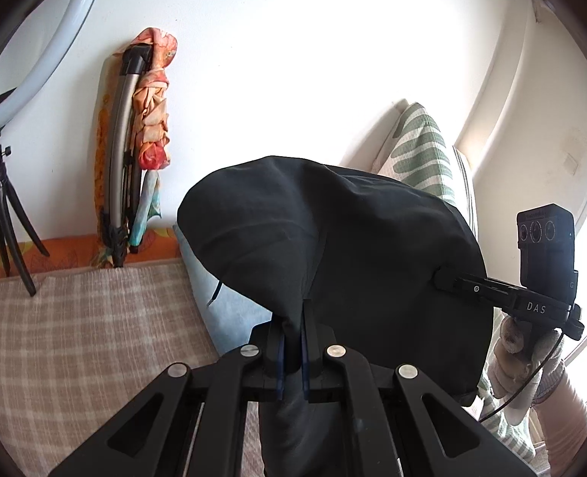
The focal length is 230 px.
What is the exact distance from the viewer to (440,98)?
1.688 feet

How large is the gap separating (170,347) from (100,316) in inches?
3.95

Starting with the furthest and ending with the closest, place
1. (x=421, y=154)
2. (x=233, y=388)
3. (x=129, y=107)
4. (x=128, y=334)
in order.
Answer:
(x=421, y=154)
(x=128, y=334)
(x=129, y=107)
(x=233, y=388)

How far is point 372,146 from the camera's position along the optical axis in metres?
0.53

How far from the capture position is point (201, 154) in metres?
0.33

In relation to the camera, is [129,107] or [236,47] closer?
[129,107]

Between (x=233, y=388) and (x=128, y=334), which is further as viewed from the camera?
(x=128, y=334)

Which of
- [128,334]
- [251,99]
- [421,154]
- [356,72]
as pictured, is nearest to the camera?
[128,334]

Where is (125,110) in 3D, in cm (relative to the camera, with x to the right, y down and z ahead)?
(-17.9, -13.9, 17.4)

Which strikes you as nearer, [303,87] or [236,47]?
[236,47]

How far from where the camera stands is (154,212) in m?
0.30

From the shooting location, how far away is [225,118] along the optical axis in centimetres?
31.0

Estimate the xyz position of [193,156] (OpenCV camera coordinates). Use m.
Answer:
(-0.155, -0.129, 0.325)

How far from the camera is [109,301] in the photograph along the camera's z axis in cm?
22.2

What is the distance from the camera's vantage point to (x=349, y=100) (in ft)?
1.31

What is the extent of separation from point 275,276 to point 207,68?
30.2cm

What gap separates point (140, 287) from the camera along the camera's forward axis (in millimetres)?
263

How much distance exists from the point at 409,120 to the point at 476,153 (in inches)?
21.80

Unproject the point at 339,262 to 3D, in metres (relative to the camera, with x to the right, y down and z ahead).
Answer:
(0.030, 0.016, 0.150)

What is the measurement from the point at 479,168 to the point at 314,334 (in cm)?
113.2

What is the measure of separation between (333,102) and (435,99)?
0.40m

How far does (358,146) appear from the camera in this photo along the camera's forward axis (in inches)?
19.83

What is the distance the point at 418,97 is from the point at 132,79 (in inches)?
24.81
